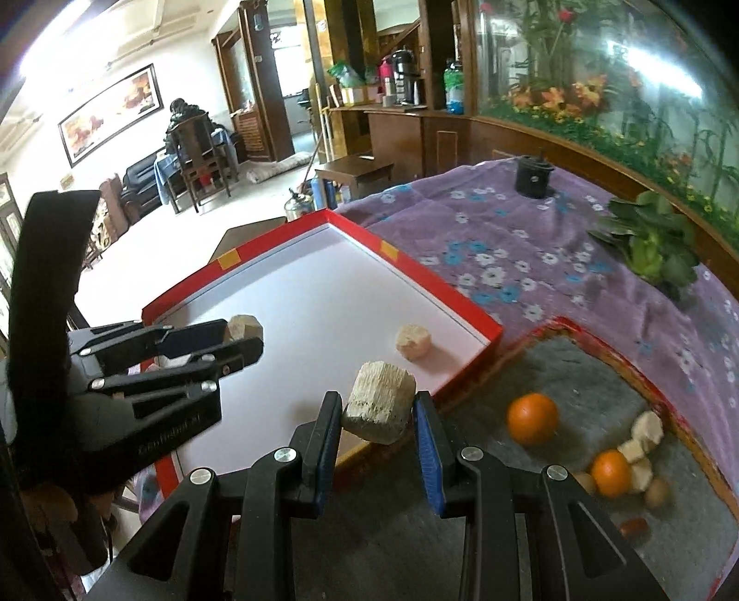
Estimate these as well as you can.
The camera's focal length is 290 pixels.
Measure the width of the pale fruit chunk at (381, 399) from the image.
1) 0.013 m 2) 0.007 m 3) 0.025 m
3)
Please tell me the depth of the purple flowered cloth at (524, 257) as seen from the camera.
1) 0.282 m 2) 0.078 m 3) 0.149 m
1)
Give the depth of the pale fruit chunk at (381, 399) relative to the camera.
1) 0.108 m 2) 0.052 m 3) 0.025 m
1)
